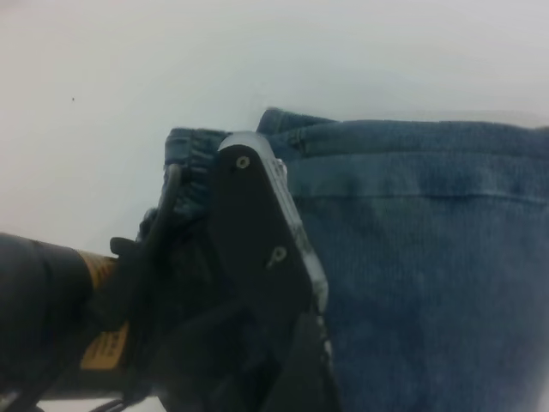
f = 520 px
The range from the camera to the spot at pixel (475, 393) is 23.3 cm.
The depth at the spot at pixel (541, 20) is 28.3 cm.
The depth of the spot at pixel (386, 264) is 25.5 cm.
Along the camera's viewing axis, the spot at pixel (501, 256) is 24.4 cm out.
